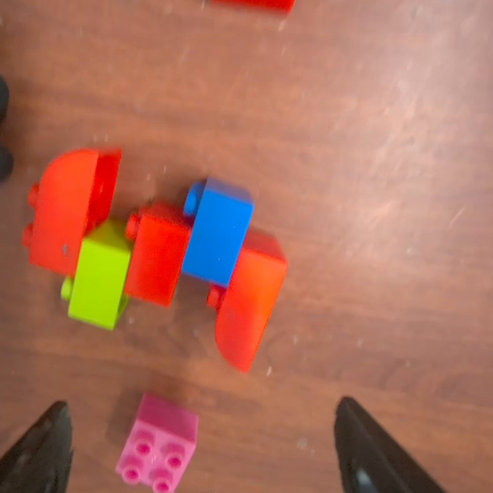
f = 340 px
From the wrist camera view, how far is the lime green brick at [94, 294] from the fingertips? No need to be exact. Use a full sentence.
Right now, the lime green brick at [94, 294] is 6cm from the gripper tips.
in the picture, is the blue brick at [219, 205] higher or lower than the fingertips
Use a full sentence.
In the picture, the blue brick at [219, 205] appears higher than the fingertips.
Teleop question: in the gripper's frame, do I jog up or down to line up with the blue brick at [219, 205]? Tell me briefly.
Move up.
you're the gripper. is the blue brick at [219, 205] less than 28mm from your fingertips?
no
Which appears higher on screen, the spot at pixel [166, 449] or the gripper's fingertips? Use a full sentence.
In the picture, the gripper's fingertips appear higher than the spot at pixel [166, 449].
